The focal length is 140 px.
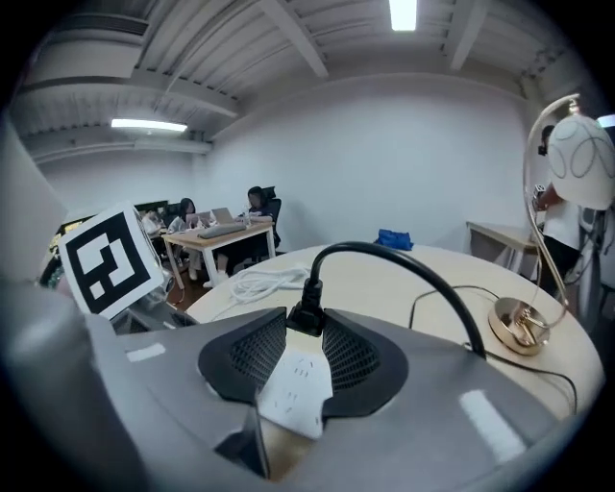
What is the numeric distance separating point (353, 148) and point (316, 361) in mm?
1868

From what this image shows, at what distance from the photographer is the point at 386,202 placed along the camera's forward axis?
146.1cm

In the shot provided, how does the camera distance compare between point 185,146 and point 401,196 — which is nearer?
point 401,196

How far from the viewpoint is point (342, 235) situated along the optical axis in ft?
5.780

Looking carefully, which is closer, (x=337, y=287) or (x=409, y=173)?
(x=337, y=287)

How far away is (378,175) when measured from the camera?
1430mm

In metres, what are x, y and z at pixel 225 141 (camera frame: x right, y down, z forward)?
(-1.612, -1.959, 2.256)

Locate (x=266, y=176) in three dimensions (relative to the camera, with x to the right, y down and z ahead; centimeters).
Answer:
(-62.4, -99.3, 202.3)

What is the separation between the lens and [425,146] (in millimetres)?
1132

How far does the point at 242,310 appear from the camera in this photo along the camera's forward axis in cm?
25.8

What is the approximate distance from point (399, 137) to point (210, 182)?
11.136ft

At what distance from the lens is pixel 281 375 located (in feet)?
0.403

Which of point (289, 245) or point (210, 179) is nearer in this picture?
point (289, 245)

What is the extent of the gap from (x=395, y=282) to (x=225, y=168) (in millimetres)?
3115

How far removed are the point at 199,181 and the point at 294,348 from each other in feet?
13.281

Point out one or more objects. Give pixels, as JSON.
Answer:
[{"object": "strip", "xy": [293, 381]}]

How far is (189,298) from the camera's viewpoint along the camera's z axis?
1.353 m

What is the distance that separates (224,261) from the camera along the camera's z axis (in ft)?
3.941
